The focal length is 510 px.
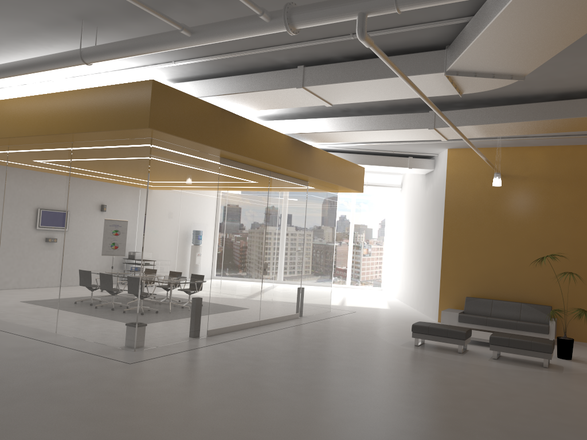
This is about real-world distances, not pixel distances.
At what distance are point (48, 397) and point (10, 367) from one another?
1.42 metres

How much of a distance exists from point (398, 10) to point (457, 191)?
30.2ft

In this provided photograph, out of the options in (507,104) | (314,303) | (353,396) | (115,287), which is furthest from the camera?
(314,303)

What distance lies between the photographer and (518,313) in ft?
38.5

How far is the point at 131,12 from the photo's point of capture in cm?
623

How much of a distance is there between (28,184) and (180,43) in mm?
5232

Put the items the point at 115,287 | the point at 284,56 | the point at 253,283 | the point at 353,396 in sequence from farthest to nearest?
the point at 253,283 → the point at 115,287 → the point at 284,56 → the point at 353,396

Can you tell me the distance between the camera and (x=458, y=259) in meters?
12.9

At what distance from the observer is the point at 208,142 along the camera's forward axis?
8259mm

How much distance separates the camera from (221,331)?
9.58 m

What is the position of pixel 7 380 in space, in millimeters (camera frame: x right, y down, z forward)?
(-3323, 1870, 5912)

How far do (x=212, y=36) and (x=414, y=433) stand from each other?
15.2 ft

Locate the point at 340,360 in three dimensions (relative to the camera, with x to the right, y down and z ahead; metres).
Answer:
(0.75, 2.23, 8.06)

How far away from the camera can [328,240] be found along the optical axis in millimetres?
13410

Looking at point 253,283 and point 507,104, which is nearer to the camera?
point 507,104

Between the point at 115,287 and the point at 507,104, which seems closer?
the point at 115,287

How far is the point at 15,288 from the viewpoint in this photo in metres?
9.30

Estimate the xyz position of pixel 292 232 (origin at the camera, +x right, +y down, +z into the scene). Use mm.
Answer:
(-20, 285, 11763)

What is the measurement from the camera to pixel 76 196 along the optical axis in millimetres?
8622

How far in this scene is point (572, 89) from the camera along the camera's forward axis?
7.91m

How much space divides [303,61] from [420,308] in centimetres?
955

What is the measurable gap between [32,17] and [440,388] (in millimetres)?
7259

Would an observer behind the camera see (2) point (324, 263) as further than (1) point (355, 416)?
Yes
